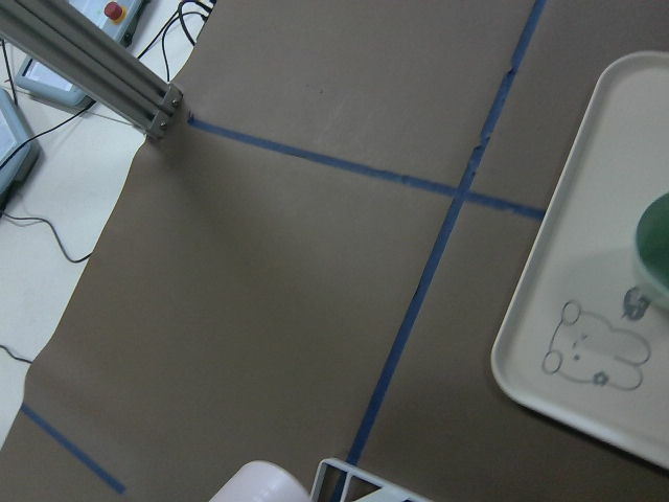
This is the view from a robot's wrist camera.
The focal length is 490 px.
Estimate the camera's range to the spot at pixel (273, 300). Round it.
It's about 0.48 meters away.
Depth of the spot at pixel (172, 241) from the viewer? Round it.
Somewhere near 0.55 meters.
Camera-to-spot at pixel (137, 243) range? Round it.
I'd say 0.57 meters.
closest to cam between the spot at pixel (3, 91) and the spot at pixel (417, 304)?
Closer: the spot at pixel (417, 304)
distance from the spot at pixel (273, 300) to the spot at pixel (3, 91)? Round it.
Roughly 0.83 meters.
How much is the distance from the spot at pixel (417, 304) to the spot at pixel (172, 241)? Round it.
Best guess: 0.29 meters.
